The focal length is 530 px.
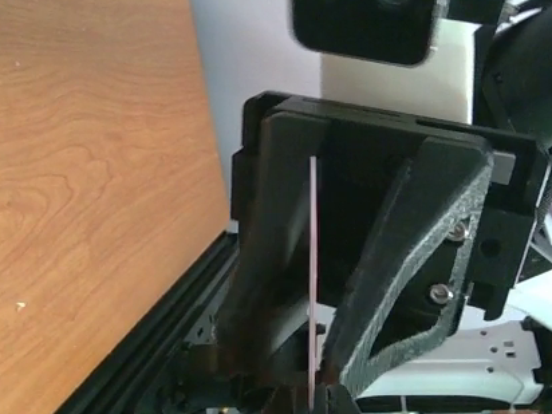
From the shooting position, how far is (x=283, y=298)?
4.89 inches

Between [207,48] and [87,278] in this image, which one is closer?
[87,278]

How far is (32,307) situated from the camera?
349 millimetres

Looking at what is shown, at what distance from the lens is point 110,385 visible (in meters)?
0.424

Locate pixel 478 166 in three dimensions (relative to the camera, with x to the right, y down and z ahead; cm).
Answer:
(5.4, -1.1, 13.8)

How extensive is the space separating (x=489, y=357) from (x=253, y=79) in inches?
19.08

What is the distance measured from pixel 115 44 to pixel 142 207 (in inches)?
5.94

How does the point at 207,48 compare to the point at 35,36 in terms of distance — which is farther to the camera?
the point at 207,48

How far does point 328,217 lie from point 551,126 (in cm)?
11.2

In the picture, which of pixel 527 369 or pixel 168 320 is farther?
pixel 168 320

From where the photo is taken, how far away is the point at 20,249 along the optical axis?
34.4 centimetres

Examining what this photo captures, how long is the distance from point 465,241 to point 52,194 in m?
0.318

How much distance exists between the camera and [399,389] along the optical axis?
0.467 metres

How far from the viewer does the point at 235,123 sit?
77.1 centimetres

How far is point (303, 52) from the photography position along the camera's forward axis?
0.730 meters

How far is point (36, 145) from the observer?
14.58 inches

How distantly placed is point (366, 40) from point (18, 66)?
0.974 ft

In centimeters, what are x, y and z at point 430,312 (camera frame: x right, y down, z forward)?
(4.7, 3.2, 15.5)

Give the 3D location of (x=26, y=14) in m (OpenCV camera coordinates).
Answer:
(-0.174, -0.134, 0.375)

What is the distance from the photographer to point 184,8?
0.663 meters

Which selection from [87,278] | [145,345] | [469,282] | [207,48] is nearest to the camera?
[469,282]

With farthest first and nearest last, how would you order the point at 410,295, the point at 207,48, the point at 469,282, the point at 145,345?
the point at 207,48, the point at 145,345, the point at 469,282, the point at 410,295

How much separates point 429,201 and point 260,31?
0.650 meters
